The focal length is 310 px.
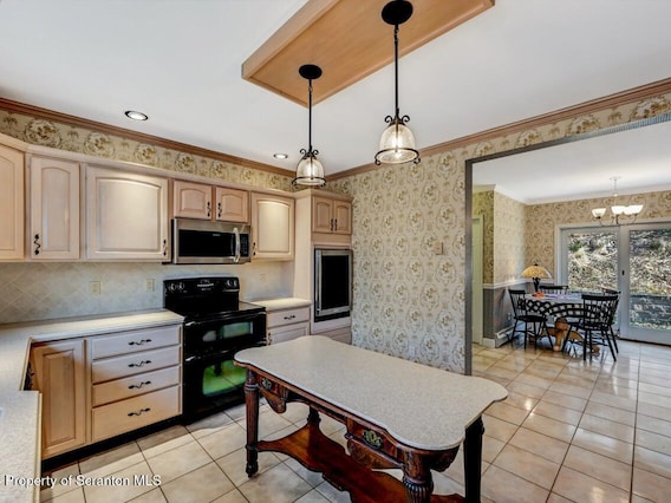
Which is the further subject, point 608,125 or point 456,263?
point 456,263

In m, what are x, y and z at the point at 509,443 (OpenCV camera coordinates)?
(1.34, 1.48, 2.38)

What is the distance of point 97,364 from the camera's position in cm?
219

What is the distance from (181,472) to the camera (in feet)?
6.73

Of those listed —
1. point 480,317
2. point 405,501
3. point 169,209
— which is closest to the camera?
point 405,501

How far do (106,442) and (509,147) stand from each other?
12.9 ft

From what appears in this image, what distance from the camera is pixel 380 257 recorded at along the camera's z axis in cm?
366

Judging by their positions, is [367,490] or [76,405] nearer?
[367,490]

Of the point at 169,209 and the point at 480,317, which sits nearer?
the point at 169,209

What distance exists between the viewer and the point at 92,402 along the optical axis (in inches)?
86.1

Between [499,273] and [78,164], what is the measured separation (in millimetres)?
5392

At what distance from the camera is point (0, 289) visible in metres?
2.24

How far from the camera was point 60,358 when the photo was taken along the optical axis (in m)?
2.05

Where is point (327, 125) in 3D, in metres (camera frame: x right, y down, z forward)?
(-0.06, -1.08, 2.65)

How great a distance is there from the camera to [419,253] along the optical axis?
3275mm

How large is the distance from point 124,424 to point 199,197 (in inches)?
75.1

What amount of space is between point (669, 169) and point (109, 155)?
252 inches

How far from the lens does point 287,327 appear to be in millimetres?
3288

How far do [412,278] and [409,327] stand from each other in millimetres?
543

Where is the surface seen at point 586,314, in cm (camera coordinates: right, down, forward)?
(346, 87, 426)

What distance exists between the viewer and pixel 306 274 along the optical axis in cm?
352

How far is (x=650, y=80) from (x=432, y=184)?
63.7 inches

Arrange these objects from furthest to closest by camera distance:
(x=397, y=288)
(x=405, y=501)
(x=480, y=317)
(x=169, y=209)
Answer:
1. (x=480, y=317)
2. (x=397, y=288)
3. (x=169, y=209)
4. (x=405, y=501)
